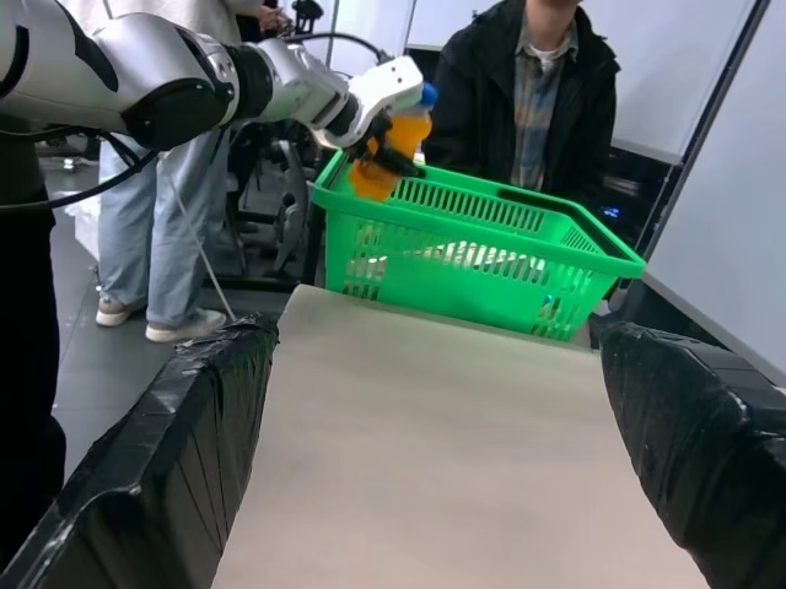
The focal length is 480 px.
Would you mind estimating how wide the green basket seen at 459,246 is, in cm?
35.7 cm
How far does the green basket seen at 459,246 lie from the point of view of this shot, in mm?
578 mm
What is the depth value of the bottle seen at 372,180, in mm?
559 mm
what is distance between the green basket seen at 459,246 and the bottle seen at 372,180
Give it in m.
0.129 m
